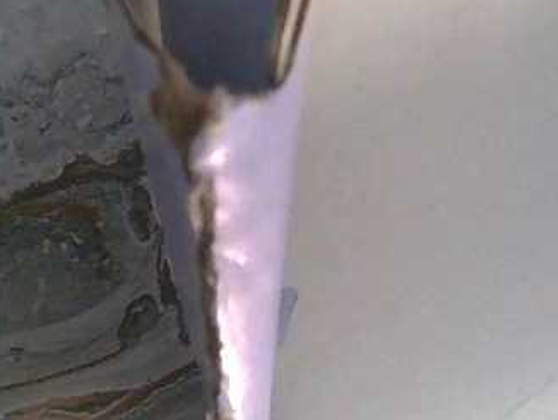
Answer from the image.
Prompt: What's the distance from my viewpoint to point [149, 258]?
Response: 12.2 centimeters

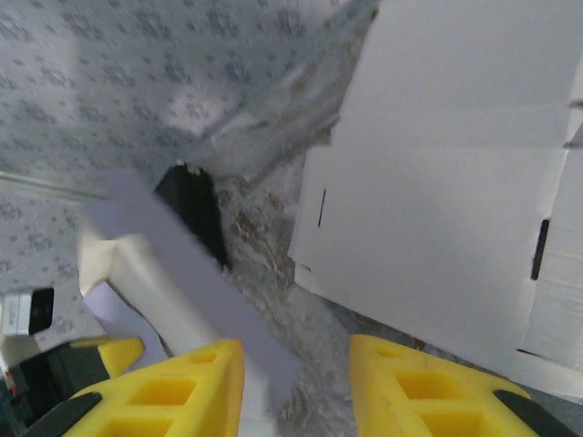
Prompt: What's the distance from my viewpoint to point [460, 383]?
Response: 6.6 centimeters

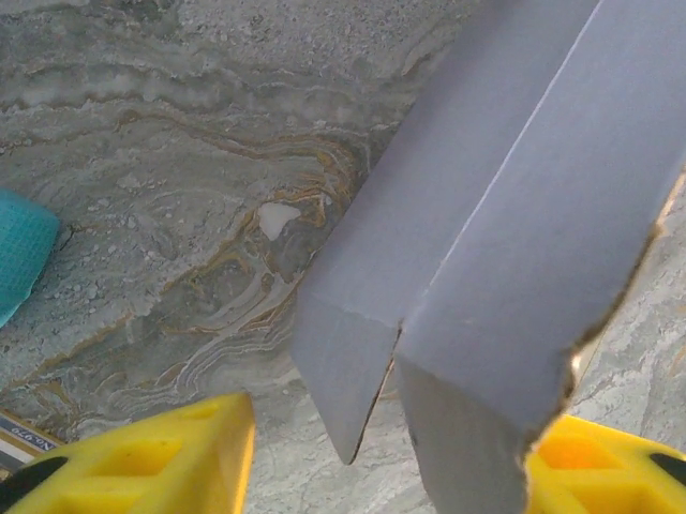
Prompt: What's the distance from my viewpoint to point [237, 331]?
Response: 21.4 centimeters

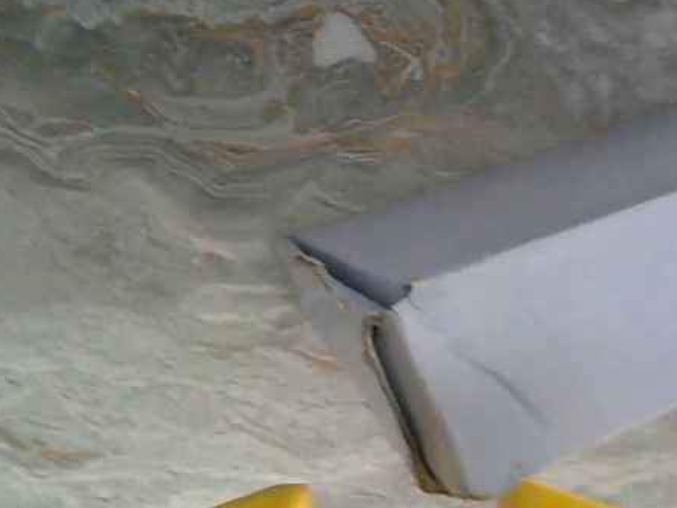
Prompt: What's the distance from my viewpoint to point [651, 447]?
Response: 24.9 centimeters

